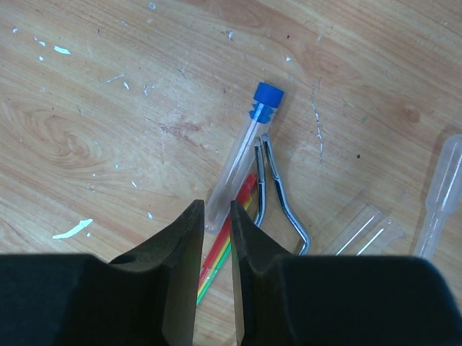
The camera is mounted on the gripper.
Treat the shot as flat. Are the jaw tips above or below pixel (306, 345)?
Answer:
above
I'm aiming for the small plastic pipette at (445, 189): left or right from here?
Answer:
right
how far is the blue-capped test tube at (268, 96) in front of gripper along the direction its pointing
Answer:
about 29 mm
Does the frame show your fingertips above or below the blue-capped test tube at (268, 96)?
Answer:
below
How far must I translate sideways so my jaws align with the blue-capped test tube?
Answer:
right by 25 mm
